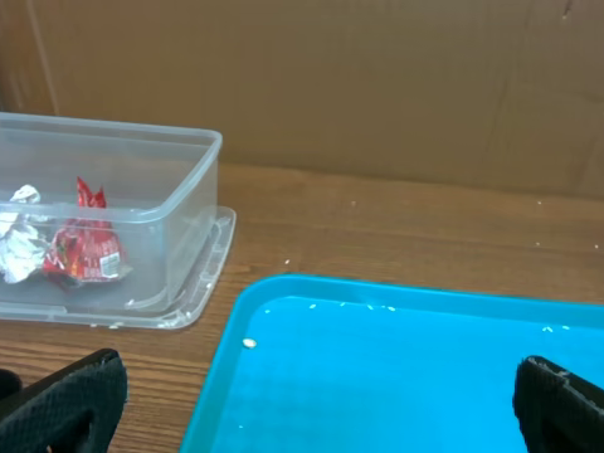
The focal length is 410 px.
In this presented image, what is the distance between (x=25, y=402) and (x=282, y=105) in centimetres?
55.2

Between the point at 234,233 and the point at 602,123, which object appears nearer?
the point at 234,233

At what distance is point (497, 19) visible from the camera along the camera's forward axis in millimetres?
491

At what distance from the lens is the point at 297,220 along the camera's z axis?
493mm

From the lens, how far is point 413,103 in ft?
1.82

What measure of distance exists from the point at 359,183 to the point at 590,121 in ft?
1.07

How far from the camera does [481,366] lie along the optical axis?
0.999 ft

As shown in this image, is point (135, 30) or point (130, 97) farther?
point (130, 97)

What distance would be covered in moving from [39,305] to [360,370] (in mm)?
258

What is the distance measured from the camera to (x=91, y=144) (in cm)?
42.5

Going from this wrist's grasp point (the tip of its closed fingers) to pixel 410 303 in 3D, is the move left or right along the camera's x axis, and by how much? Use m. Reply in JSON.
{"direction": "right", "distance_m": 0.093}

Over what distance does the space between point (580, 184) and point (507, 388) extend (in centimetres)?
43.2

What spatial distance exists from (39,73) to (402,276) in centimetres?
59.1

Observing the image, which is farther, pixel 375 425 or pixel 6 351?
pixel 6 351

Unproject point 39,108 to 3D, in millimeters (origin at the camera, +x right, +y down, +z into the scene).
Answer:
(-399, -179, 640)

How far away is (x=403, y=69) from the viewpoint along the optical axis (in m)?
0.54

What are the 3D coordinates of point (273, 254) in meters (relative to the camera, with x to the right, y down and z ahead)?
(-0.029, 0.029, 0.427)

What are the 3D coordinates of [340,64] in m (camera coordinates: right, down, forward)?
(0.052, -0.216, 0.544)

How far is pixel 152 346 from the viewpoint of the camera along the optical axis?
1.031 ft

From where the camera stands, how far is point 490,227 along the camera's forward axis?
0.50 m

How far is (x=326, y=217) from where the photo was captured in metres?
0.50

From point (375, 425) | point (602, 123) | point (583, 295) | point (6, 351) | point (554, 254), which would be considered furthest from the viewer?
point (602, 123)

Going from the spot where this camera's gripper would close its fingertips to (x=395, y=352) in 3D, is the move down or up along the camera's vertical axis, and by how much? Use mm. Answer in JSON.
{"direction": "down", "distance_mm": 64}

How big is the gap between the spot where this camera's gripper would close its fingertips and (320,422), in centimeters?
18.9

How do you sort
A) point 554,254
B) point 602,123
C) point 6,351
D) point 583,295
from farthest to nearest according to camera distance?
point 602,123
point 554,254
point 583,295
point 6,351

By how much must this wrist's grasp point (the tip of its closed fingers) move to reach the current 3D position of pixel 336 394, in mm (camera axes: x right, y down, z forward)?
(20, 81, 183)

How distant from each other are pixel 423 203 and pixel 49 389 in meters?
0.53
